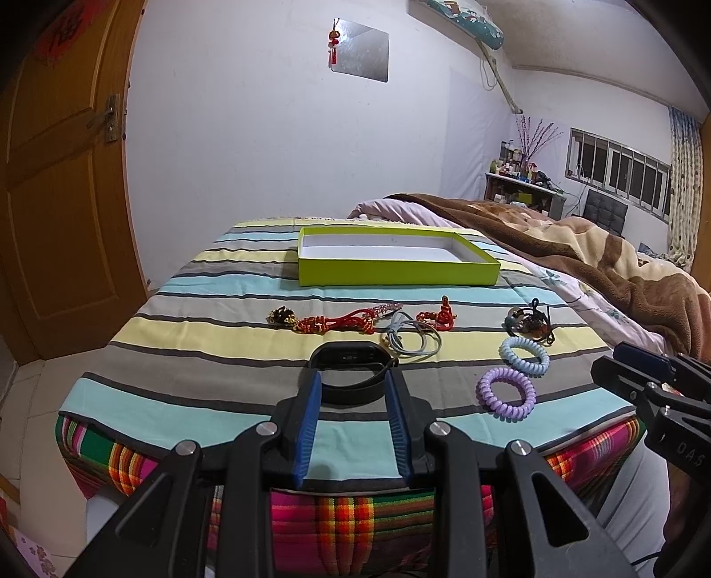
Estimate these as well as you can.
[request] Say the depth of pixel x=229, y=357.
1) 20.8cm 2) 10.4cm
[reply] 1) 20.8cm
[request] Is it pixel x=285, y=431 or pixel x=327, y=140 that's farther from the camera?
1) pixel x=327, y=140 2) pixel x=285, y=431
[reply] 1) pixel x=327, y=140
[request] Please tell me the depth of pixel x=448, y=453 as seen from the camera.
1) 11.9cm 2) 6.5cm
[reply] 2) 6.5cm
